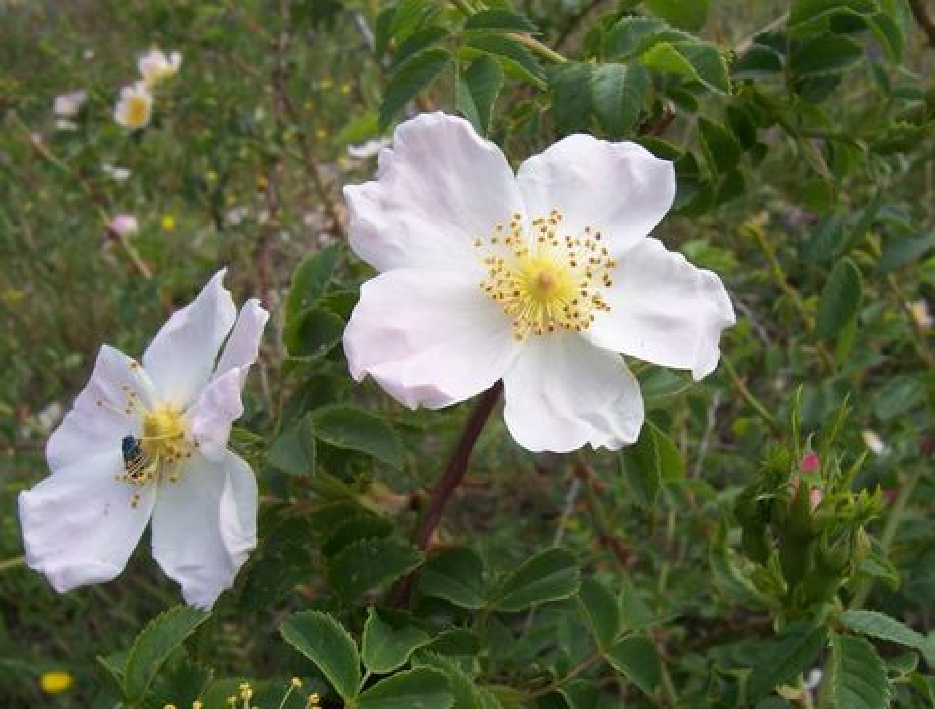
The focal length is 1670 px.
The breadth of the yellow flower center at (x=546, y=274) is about 0.7 inches.
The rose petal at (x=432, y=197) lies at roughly 8.4 inches from the camera.
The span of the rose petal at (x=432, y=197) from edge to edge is 0.9 inches.
